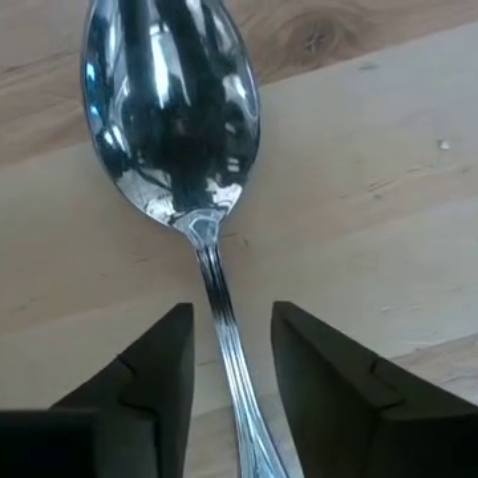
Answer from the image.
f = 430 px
Operator: How far must the end effector travel sideways and vertically to aim directly at the shiny metal spoon? [millimetres] A rough figure will do. Answer in a sentence.
Robot: Translate 16 mm to the left and 54 mm up.
